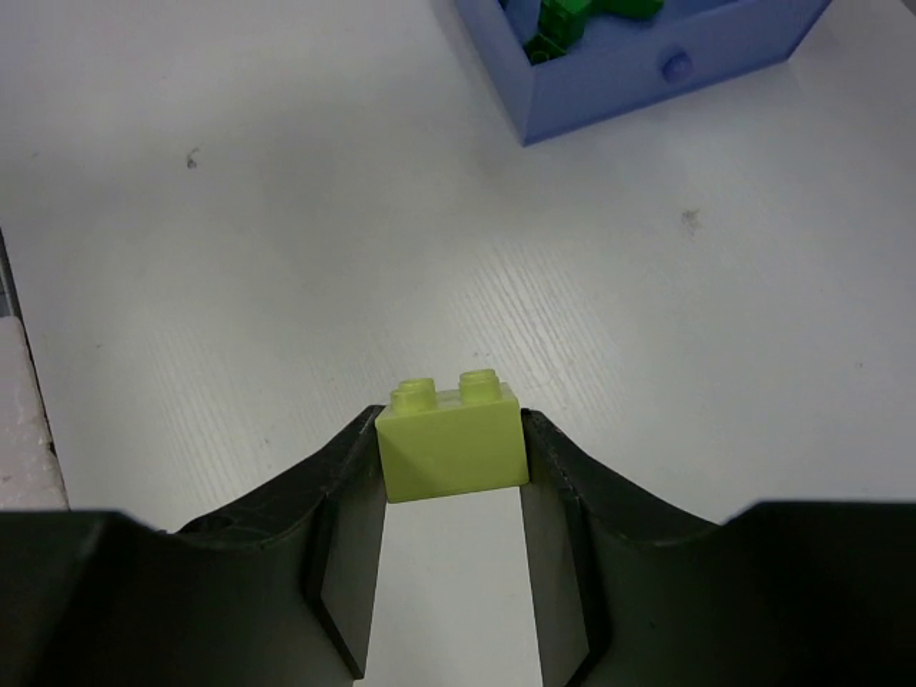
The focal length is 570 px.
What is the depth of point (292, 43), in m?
0.436
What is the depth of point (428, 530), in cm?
32.7
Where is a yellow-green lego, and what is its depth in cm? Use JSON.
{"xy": [451, 431], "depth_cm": 12.1}
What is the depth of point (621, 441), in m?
0.341
